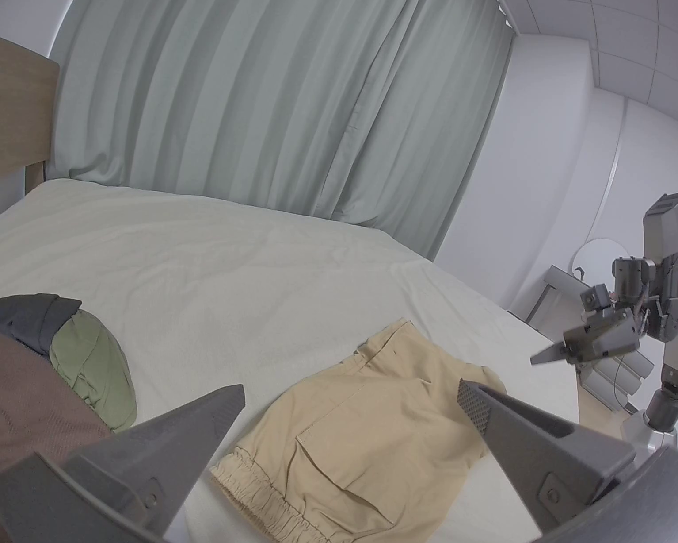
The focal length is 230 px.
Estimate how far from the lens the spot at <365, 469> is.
I'd say 18.1 centimeters.
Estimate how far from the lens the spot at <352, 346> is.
I'd say 39.5 centimeters.
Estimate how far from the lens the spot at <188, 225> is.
I'd say 60.8 centimeters.
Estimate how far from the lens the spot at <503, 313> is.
I'd say 89.9 centimeters.
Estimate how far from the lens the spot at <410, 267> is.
I'd say 102.9 centimeters.
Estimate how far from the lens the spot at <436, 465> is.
I'd say 20.4 centimeters.
